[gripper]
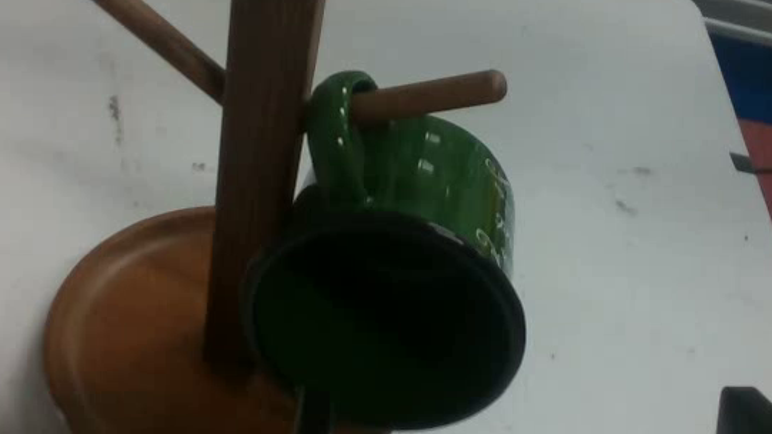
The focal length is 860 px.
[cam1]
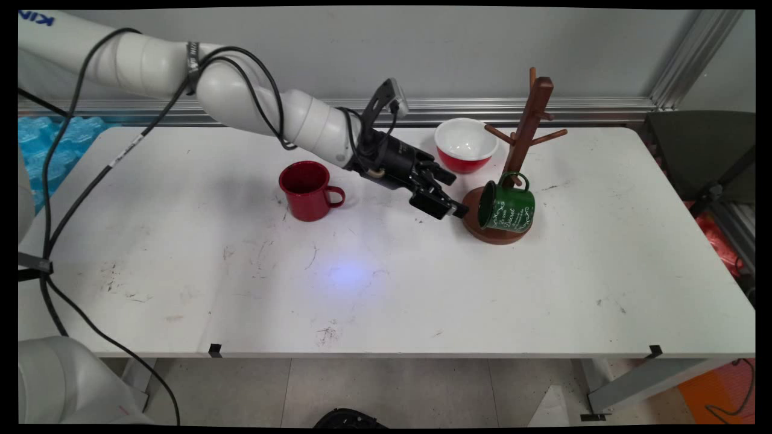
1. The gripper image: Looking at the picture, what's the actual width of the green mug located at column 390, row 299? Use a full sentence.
The real-world width of the green mug located at column 390, row 299 is close to 7.4 centimetres.
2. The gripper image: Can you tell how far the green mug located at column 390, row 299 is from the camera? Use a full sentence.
The green mug located at column 390, row 299 sits 32.5 centimetres from the camera.
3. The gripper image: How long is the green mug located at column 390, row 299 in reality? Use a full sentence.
The estimate for the length of the green mug located at column 390, row 299 is 10.8 centimetres.
